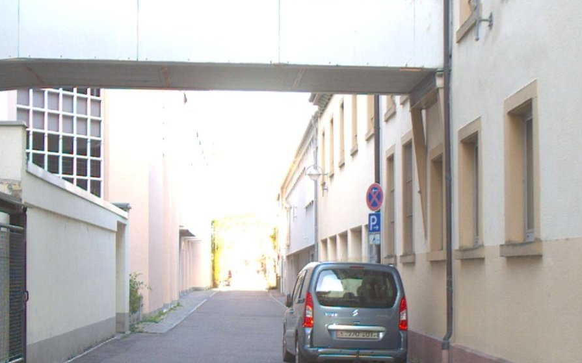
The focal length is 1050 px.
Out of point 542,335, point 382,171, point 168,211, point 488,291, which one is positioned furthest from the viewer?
point 168,211

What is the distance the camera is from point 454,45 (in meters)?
15.7

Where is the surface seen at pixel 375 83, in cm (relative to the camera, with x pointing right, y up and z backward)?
(133, 148, -1680)

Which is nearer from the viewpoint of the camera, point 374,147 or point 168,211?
point 374,147

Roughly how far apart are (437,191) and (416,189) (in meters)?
1.85

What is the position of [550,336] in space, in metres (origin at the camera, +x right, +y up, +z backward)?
(2.64, -1.51, -10.68)

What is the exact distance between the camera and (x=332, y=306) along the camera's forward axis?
1647 centimetres

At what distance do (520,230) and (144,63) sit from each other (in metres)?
6.21

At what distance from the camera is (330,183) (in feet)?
121

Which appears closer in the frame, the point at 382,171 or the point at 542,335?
the point at 542,335

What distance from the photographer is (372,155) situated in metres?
25.9

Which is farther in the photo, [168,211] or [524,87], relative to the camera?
[168,211]

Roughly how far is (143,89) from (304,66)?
3338 millimetres

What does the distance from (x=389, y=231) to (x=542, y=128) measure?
11949 millimetres

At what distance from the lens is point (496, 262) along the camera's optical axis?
42.8ft

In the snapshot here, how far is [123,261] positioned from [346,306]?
11.5 meters

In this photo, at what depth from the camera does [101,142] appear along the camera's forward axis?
32.7 meters

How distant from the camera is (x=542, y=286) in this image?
1102 cm

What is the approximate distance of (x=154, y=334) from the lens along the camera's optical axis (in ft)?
90.5

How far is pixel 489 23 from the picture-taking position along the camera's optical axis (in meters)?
13.3

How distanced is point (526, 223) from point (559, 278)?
5.86ft

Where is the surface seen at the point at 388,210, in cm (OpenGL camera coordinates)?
(212, -59, -2288)

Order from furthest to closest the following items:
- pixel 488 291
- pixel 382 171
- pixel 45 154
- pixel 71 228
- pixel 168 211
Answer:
pixel 168 211, pixel 45 154, pixel 382 171, pixel 71 228, pixel 488 291
